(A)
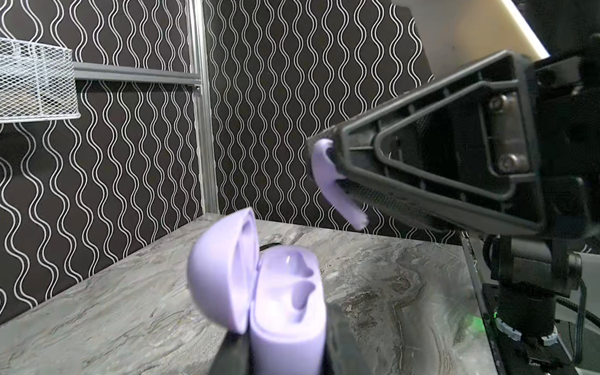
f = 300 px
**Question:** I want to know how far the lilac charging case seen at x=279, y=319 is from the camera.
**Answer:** ~7.9 centimetres

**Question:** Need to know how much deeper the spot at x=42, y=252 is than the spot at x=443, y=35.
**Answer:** ~42.7 centimetres

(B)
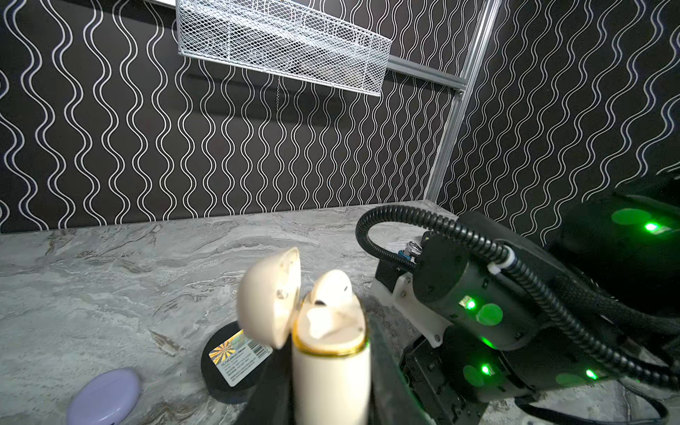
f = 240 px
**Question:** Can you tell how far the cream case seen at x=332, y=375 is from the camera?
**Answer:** ~5.9 centimetres

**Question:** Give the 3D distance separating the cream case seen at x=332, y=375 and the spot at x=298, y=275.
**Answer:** ~3.9 centimetres

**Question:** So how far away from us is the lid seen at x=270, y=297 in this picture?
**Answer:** ~7.0 centimetres

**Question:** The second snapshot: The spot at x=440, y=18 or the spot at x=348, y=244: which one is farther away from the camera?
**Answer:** the spot at x=440, y=18

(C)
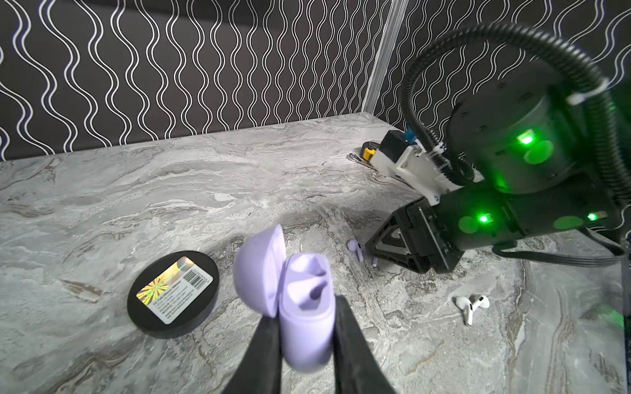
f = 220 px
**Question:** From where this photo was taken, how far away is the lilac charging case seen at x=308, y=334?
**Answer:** ~6.9 centimetres

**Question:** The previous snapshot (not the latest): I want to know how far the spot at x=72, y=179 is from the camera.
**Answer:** ~44.3 centimetres

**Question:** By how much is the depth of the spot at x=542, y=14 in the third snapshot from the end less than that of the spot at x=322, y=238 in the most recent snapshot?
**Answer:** 17.4 centimetres

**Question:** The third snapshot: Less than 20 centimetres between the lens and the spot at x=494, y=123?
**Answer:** yep

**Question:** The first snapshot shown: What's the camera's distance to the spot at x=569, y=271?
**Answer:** ~37.4 centimetres

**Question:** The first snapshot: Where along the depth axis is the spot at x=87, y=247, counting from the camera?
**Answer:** ~65.9 centimetres

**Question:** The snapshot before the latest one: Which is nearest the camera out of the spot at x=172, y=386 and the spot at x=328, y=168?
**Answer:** the spot at x=172, y=386

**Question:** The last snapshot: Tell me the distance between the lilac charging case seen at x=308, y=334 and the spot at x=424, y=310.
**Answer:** ~27.7 centimetres

